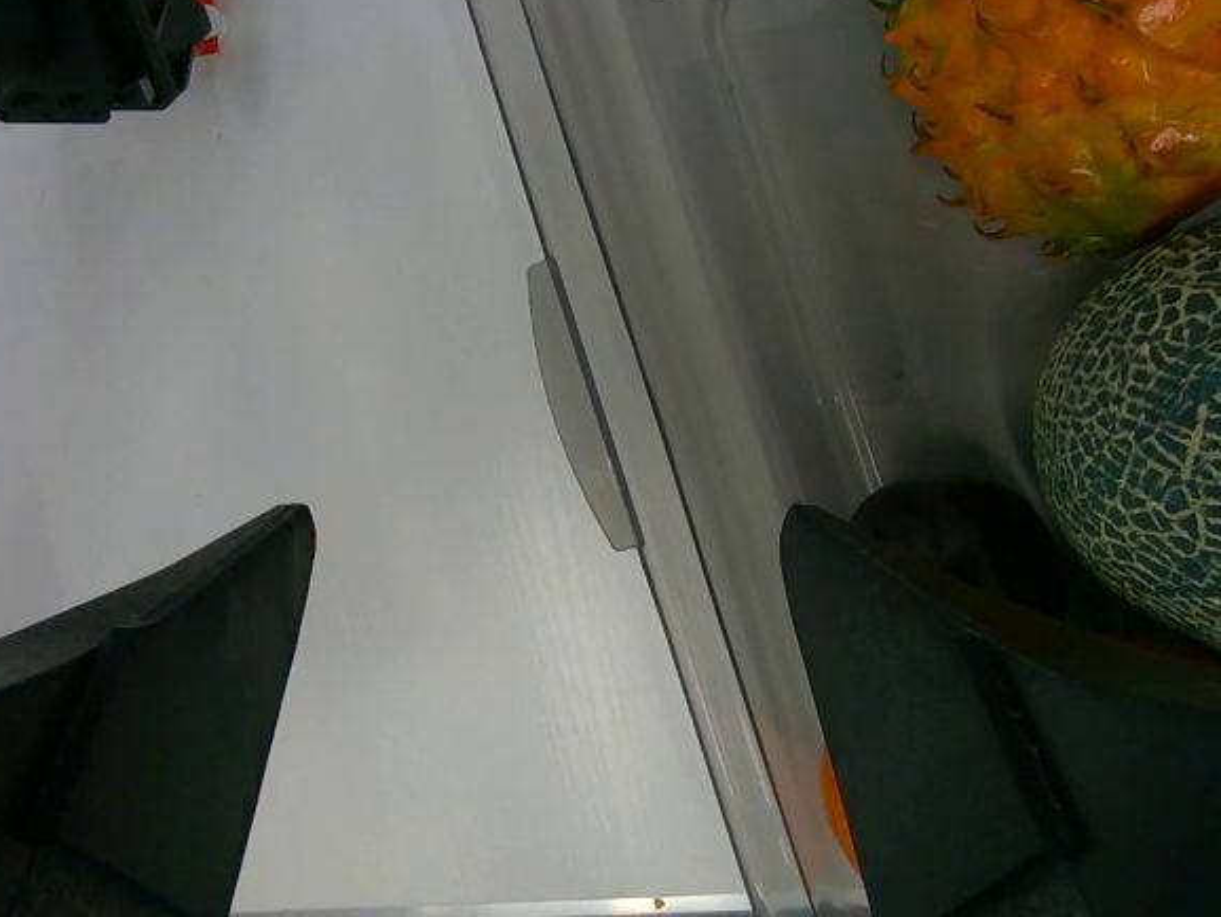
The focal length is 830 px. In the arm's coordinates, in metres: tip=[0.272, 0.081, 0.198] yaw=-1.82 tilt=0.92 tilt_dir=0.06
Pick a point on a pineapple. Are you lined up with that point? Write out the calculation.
Pineapple: at (1055, 28)
Going straight down, the gripper lands at: (678, 480)
Offset right in the image ~ 0.095 m
Offset up in the image ~ 0.110 m
Image right, in the arm's axes = (cos(yaw), sin(yaw)) = (cos(-1.82), sin(-1.82)) = (-0.247, -0.969)
Image up, in the arm's axes = (-sin(yaw), cos(yaw)) = (0.969, -0.247)
Move = offset right * image right + offset up * image up = 0.095 * (-0.247, -0.969) + 0.110 * (0.969, -0.247) = (0.083, -0.119) m
Goal = tip + move = (0.272, 0.081) + (0.083, -0.119) = (0.355, -0.038) m
Length of the move = sqrt(0.083**2 + (-0.119)**2) = 0.145 m
Lined up (within 0.02 m)? 0.145 >= 0.02, so no
